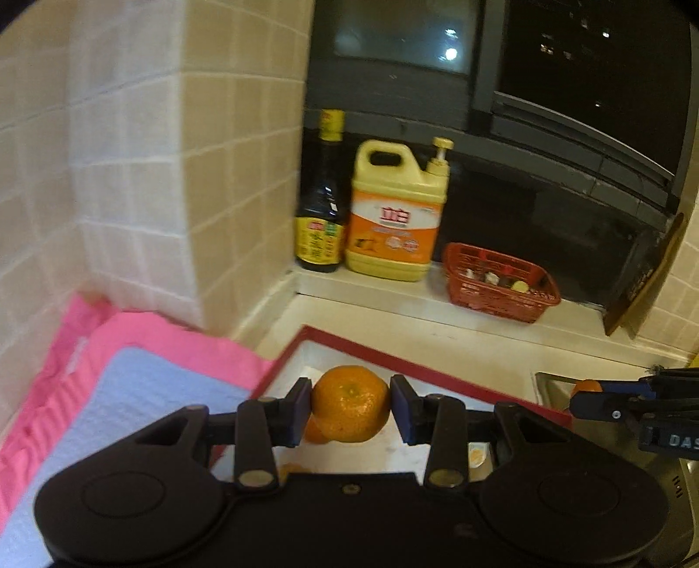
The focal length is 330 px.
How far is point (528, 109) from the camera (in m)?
0.373
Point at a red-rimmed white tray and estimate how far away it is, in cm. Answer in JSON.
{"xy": [375, 355], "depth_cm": 31.7}
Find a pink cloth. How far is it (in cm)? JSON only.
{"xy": [144, 337], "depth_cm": 31.4}
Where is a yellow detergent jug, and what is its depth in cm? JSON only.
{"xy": [396, 214], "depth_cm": 47.9}
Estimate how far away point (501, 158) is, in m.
0.434
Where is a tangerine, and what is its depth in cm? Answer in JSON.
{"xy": [351, 402], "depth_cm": 13.1}
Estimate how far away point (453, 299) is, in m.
0.512
